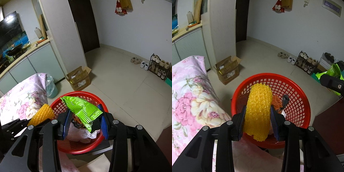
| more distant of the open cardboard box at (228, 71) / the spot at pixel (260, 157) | the open cardboard box at (228, 71) |
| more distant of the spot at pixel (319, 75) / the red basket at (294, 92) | the red basket at (294, 92) |
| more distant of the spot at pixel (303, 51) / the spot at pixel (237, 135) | the spot at pixel (303, 51) |
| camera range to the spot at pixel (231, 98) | 90cm |
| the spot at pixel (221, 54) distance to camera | 86cm |
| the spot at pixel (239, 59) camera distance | 99cm |
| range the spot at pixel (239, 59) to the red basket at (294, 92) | 90cm |
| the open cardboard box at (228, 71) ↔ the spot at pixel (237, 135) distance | 94cm |
